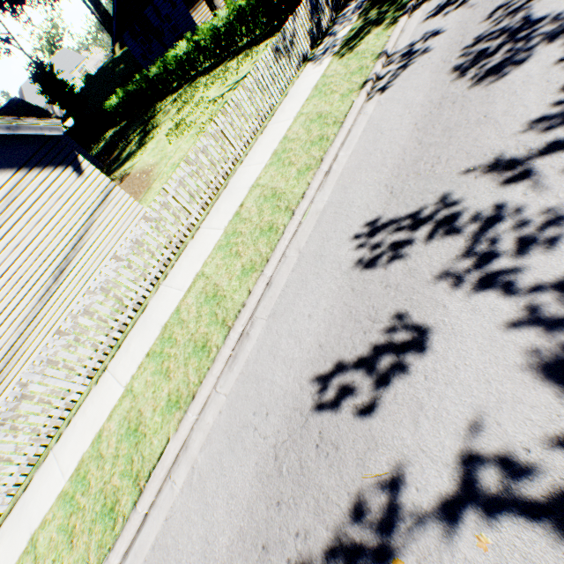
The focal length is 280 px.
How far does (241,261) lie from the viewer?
581cm

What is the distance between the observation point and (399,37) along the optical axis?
754 cm

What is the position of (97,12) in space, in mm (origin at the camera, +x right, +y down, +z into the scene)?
(-28561, -41648, 43625)

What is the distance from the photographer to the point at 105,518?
423cm

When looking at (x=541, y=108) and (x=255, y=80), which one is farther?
(x=255, y=80)

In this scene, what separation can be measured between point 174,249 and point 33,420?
4.65 metres

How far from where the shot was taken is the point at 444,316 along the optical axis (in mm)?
3326

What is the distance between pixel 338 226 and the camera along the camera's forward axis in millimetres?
5035

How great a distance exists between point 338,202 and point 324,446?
4057 mm

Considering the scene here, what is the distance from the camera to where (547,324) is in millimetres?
2793

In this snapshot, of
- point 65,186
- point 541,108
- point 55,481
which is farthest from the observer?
point 65,186

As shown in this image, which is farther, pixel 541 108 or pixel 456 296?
pixel 541 108

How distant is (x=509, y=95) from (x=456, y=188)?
1.98 meters

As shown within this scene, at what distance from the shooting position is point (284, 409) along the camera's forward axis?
3.77 meters

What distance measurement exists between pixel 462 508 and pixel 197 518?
10.1 feet

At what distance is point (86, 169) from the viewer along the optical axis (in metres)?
8.25

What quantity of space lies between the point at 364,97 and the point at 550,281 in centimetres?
586

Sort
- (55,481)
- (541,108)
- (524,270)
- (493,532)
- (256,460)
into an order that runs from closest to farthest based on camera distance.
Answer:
(493,532) < (524,270) < (256,460) < (541,108) < (55,481)

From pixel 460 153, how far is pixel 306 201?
2.68 m

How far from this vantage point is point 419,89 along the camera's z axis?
5.87 meters

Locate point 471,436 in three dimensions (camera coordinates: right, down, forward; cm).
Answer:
(179, 146, 265)

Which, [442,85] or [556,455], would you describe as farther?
[442,85]

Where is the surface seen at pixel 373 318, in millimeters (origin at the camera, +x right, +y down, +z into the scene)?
(1223, 490, 3781)
